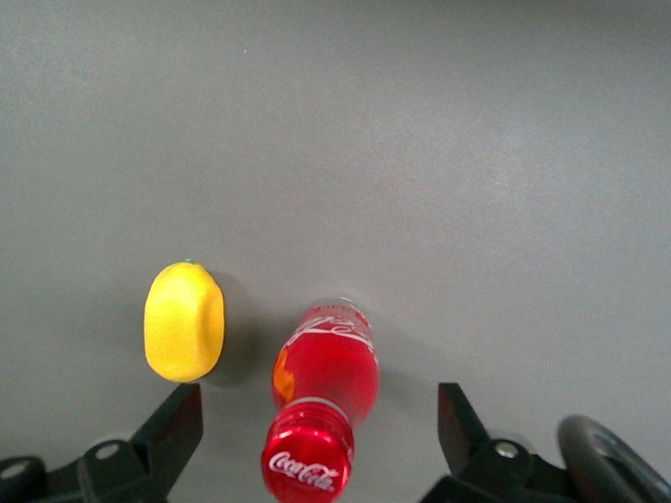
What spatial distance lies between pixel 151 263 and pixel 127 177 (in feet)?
0.22

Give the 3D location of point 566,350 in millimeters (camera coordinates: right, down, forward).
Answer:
(166, 73, 295)

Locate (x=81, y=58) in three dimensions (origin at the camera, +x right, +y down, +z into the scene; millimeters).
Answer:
(-192, -143, 295)

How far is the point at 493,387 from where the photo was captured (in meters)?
0.30

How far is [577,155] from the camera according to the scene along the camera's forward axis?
0.29 meters

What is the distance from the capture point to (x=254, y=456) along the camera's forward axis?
301mm

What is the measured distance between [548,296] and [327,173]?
0.607 feet

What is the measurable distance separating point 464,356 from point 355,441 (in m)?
0.10

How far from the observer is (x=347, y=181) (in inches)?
11.59

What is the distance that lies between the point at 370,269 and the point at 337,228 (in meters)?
0.04

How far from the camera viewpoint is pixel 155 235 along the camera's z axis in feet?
0.98

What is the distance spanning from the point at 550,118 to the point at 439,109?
8.1 centimetres

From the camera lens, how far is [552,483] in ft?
0.30

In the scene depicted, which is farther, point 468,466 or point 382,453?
point 382,453

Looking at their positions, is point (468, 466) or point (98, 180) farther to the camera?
point (98, 180)

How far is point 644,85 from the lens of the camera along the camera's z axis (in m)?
0.29

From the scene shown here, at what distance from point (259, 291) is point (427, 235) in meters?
0.13

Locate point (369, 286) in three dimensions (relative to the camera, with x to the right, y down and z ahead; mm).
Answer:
(21, 25, 296)

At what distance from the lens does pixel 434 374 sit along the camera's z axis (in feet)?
0.97

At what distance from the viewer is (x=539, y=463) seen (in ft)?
0.31

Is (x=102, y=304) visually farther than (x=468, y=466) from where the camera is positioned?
Yes
